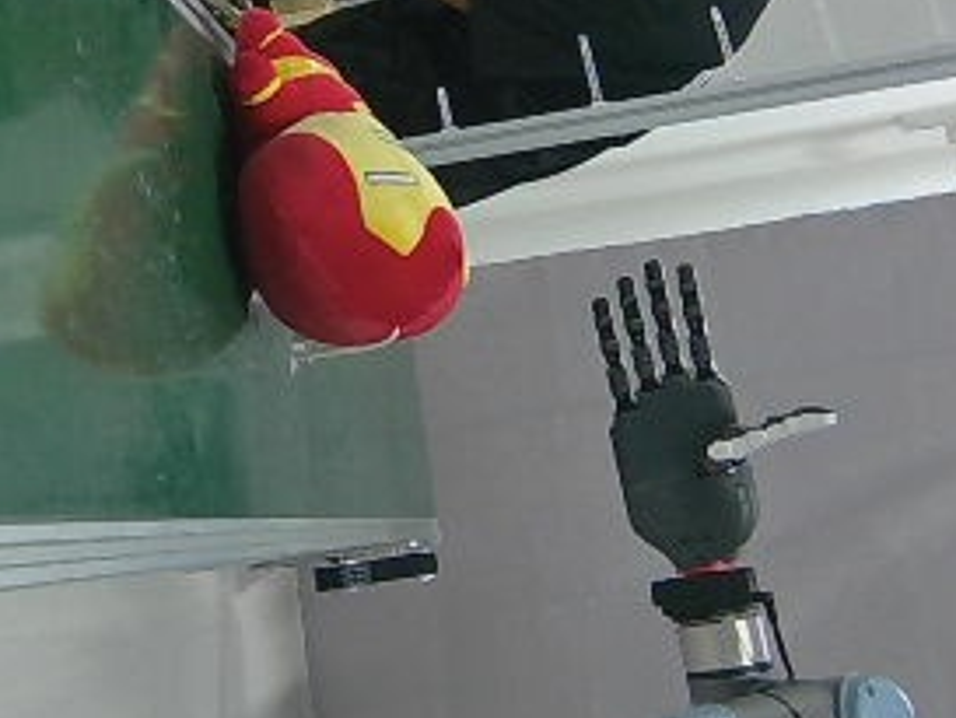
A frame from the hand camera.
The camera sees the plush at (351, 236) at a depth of 0.82 metres.
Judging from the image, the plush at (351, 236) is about 0.15 metres long.
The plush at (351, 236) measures 0.10 metres across.
